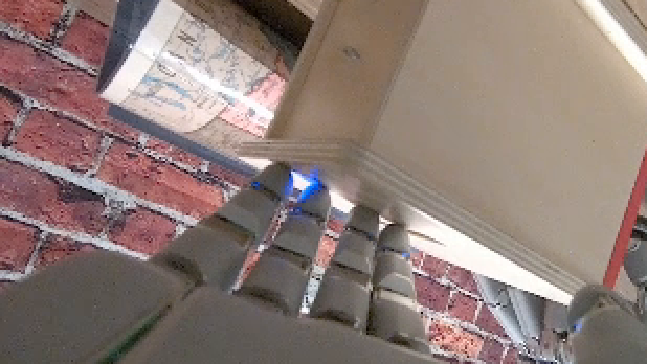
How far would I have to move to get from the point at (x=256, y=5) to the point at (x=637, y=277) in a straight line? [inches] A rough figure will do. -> 13 inches
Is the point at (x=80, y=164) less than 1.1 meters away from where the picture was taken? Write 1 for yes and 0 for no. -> 1
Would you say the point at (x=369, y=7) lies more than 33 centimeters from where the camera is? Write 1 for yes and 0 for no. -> 0
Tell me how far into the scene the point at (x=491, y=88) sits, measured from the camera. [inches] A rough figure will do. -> 5 inches
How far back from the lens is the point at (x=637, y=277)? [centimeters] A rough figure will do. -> 29 centimeters
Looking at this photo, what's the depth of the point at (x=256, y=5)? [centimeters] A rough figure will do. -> 37 centimeters
